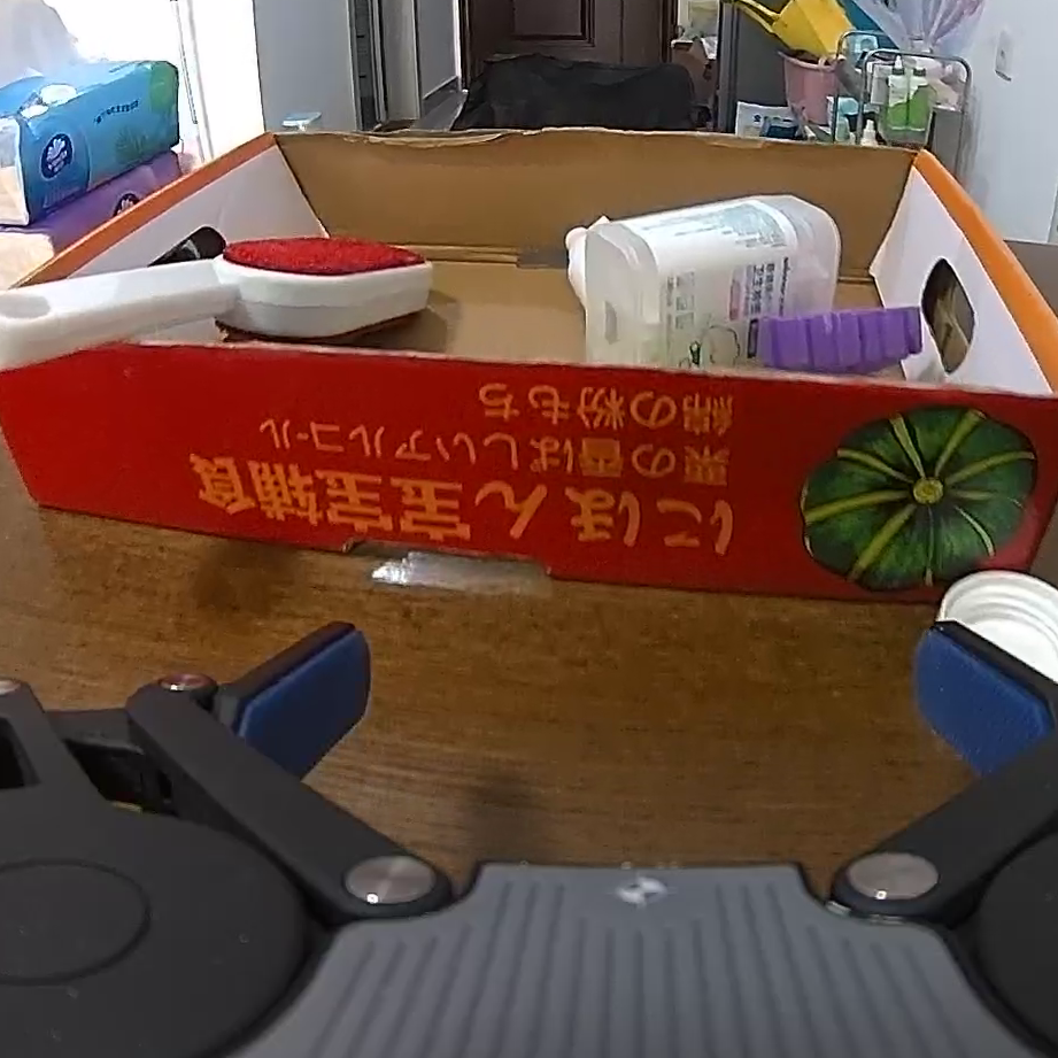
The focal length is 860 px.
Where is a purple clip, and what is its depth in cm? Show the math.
Position in the image: (843, 339)
Endpoints: (758, 345), (921, 338)
Apparent size = √((921 − 758)² + (345 − 338)²) = 163 px
True size ≈ 5.3 cm
Depth = focal length × true size ÷ apparent size = 860 × 5.3 ÷ 163 = 28.0 cm
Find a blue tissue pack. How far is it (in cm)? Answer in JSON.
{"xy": [39, 141], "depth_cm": 31.0}
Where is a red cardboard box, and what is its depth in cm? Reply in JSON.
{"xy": [466, 426], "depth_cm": 20.5}
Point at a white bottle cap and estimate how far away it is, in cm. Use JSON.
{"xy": [1028, 618], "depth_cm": 20.0}
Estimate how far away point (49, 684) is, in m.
0.187
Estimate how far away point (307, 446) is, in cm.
21.3
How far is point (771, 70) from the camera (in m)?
2.665
